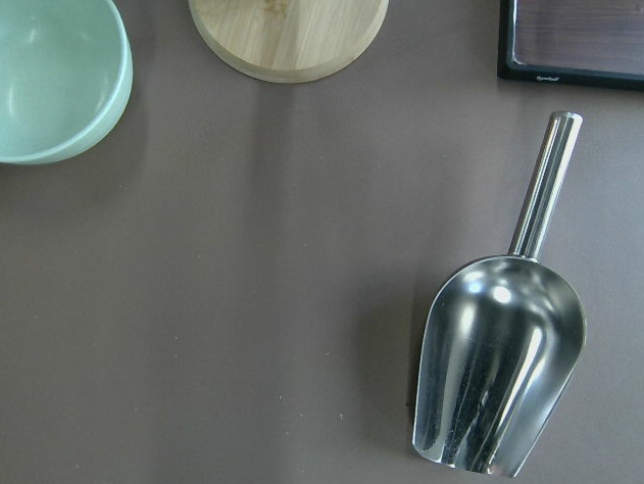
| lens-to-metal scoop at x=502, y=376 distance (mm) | 304 |
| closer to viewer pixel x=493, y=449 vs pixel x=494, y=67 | pixel x=493, y=449 |
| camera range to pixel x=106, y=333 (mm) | 328 |
